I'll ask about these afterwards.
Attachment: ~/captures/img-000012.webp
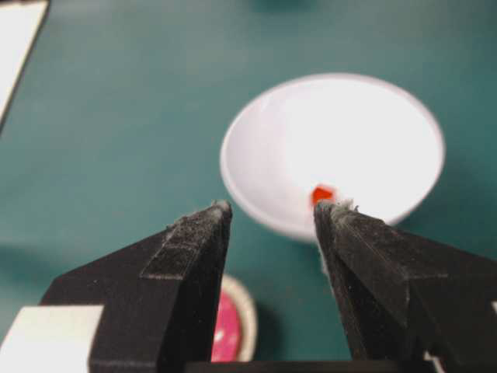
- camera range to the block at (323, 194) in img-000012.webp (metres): 0.382
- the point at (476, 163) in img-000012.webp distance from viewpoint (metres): 0.415
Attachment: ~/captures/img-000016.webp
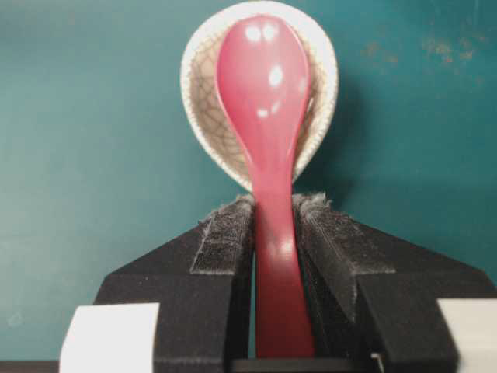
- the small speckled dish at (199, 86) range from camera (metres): 0.209
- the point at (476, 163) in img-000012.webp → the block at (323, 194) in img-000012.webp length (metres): 0.139
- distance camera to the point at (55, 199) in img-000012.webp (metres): 0.457
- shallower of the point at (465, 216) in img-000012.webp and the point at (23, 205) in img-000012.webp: point at (465, 216) in img-000012.webp
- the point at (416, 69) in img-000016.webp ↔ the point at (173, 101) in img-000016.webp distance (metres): 0.115
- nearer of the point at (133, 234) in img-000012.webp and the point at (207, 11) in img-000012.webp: point at (133, 234) in img-000012.webp
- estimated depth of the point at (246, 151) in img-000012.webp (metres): 0.390
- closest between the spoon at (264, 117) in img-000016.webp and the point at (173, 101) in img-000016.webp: spoon at (264, 117) in img-000016.webp
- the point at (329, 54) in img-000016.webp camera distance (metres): 0.204
